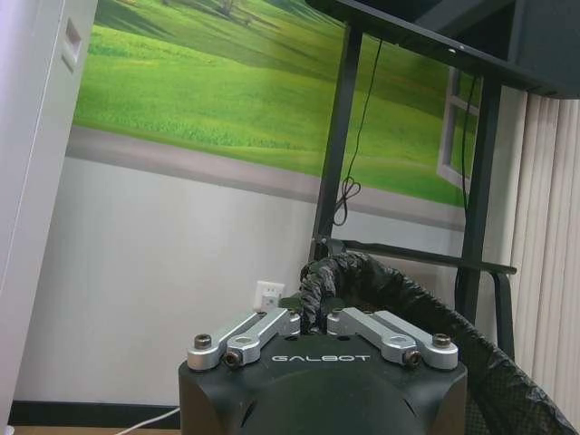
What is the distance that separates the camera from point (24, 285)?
0.627m

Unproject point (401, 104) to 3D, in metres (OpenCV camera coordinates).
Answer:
(0.371, -0.391, 1.188)

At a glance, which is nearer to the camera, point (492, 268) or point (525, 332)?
point (492, 268)

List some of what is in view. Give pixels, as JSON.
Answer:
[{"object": "bin", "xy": [409, 294]}]

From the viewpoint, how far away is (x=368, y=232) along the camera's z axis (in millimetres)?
1148

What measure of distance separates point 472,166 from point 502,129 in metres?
0.196

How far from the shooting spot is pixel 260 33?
3.503 feet

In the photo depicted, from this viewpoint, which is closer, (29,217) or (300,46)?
(29,217)

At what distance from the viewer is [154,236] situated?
3.212ft

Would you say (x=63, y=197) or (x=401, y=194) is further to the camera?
(x=401, y=194)

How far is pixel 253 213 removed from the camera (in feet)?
3.446

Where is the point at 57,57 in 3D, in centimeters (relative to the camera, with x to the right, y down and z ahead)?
(-38.6, -27.3, 59.1)

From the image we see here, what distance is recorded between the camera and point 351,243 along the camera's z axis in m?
0.844

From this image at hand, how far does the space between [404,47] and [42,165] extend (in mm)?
922

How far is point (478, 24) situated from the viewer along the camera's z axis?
0.976 metres

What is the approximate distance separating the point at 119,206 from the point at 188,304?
12.84 inches

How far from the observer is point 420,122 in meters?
1.207

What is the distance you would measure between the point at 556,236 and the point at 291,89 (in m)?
0.990
